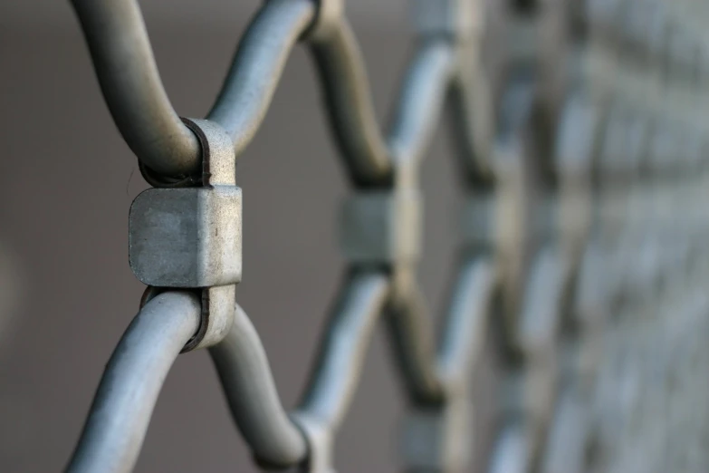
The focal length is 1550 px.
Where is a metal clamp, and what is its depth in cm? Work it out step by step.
Pixel: (194, 236)
Edges: (188, 348), (199, 120)
Span in the image = √((199 - 188)² + (348 - 120)²) = 228 px
Actual span ≈ 4.4 cm
Distance from the camera = focal length × actual span / span in the image = 1550 × 4.4 / 228 = 29.9 cm
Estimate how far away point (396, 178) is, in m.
0.440
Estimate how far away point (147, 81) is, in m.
0.289
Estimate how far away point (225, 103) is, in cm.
33.0
